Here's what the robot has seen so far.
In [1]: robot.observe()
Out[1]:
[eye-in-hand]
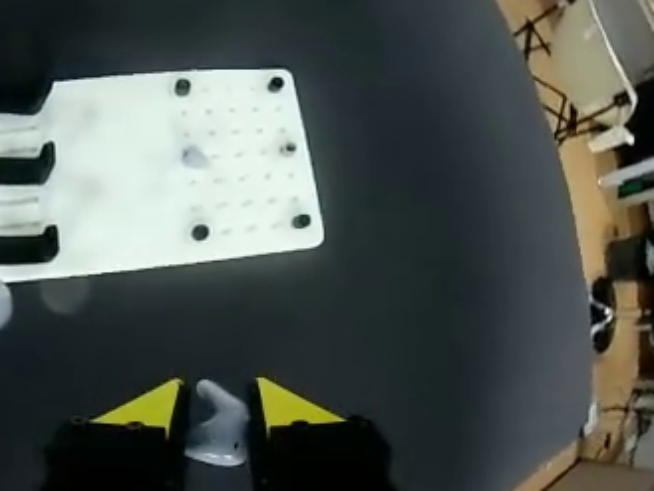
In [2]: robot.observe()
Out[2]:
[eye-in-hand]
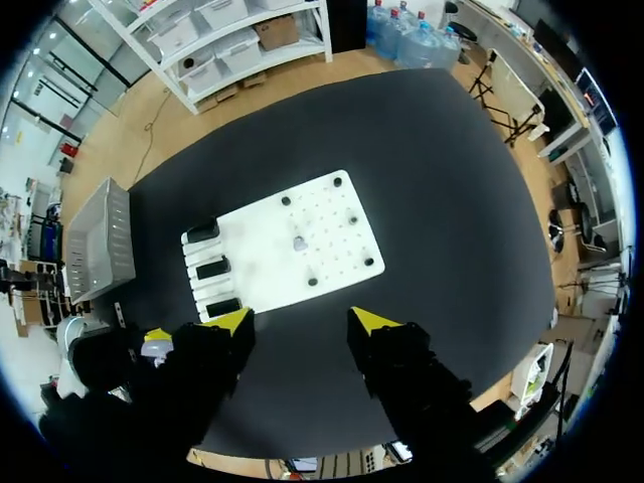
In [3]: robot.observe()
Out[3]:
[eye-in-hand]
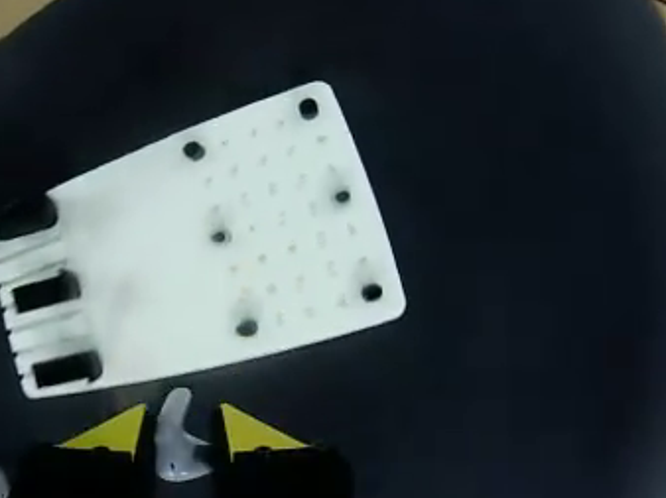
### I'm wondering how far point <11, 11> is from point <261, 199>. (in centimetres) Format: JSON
{"estimate_cm": 164.8}

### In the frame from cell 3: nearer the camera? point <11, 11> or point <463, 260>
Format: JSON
{"estimate": "point <463, 260>"}

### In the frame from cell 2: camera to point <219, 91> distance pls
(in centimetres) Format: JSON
{"estimate_cm": 128.0}

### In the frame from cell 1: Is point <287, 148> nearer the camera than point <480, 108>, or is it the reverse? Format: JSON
{"estimate": "point <287, 148>"}

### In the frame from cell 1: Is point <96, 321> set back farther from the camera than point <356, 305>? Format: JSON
{"estimate": false}

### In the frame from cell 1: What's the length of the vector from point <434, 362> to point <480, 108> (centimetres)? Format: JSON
{"estimate_cm": 28.8}

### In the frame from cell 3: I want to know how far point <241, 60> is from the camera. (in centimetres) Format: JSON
{"estimate_cm": 26.7}

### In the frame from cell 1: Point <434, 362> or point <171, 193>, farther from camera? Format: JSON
{"estimate": "point <434, 362>"}

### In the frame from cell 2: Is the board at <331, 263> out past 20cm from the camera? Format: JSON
{"estimate": true}

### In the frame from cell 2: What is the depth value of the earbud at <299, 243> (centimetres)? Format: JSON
{"estimate_cm": 26.8}

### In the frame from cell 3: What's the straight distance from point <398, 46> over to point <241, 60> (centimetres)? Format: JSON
{"estimate_cm": 11.2}

